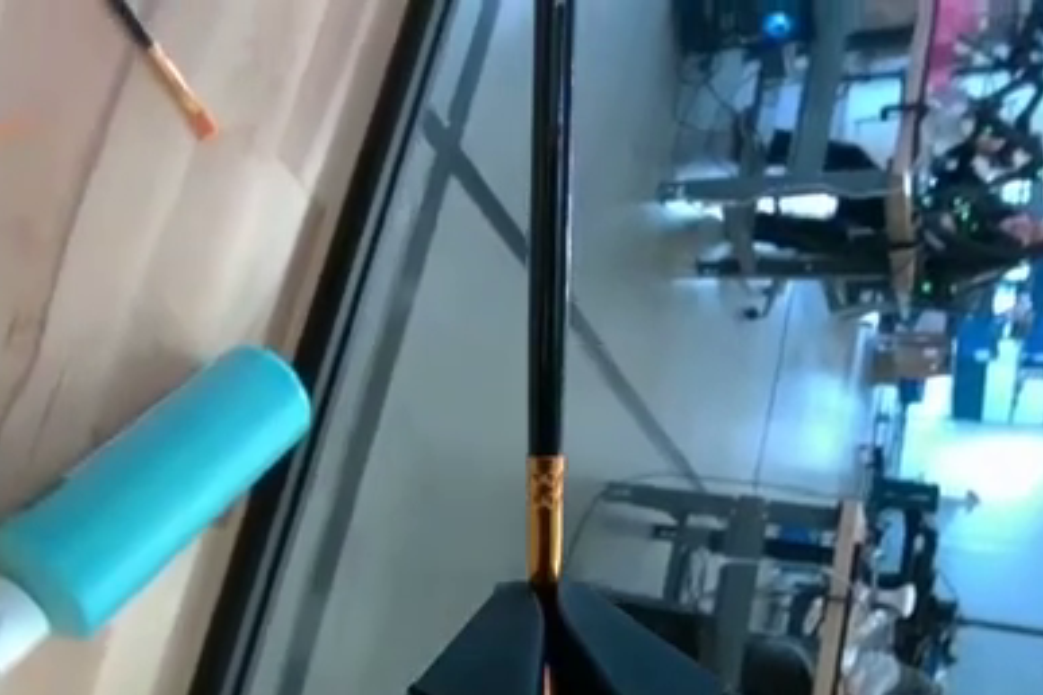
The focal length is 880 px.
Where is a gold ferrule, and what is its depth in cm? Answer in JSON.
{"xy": [545, 470], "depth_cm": 10.4}
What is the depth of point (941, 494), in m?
4.344
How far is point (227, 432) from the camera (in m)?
0.349
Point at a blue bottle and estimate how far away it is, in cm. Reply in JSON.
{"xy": [101, 534], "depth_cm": 30.4}
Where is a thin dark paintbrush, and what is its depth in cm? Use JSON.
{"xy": [198, 117], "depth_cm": 36.9}
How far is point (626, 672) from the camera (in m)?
0.079
